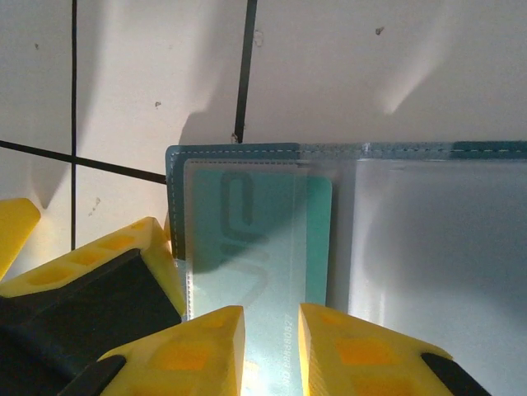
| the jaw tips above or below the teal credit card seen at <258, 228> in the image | Below |
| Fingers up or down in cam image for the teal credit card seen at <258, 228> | Up |
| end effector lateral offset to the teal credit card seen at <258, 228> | 0.4 centimetres to the left |
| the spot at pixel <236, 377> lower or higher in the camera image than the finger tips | Lower |
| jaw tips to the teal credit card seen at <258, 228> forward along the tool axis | 3.2 centimetres |
